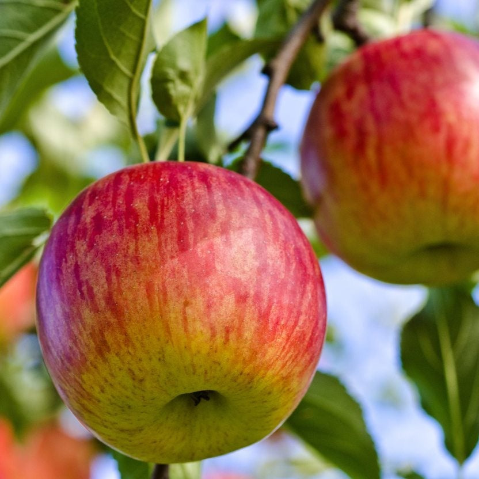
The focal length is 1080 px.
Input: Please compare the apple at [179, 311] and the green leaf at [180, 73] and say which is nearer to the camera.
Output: the apple
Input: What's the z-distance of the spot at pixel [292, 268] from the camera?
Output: about 0.275 meters
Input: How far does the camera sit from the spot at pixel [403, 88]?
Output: about 0.339 meters
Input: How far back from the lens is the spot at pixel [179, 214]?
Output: about 0.270 meters
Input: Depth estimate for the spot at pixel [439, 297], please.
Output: about 0.417 meters
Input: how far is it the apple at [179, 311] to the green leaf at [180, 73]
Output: about 0.089 meters
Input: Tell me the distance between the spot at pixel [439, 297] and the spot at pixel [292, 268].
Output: about 0.156 meters
